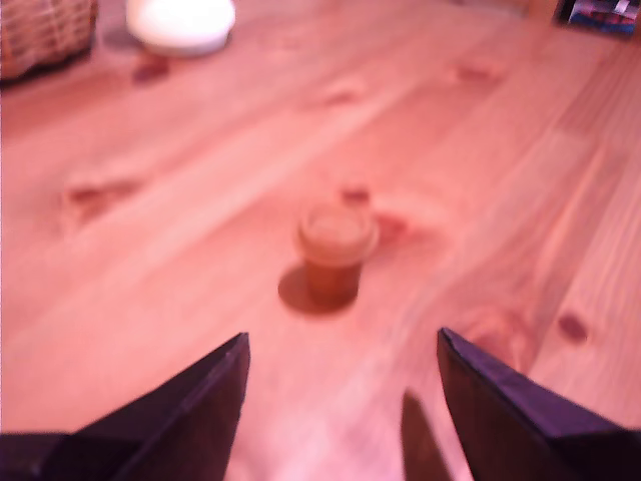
Operator: Pick the nearer of the wooden table at (181, 200) and the point at (550, 376).
Robot: The point at (550, 376)
Operator: With the point at (551, 292) as zero, what's the depth of the point at (199, 95), in millimetres?
Robot: 115 mm
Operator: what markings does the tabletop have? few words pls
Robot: wood grain with dark knots
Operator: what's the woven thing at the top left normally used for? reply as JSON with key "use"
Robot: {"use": "holding or storing items"}
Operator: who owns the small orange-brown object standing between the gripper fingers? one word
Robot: Unknown
Operator: What's the camera depth reading for the point at (524, 283), in millimetres?
Robot: 189 mm
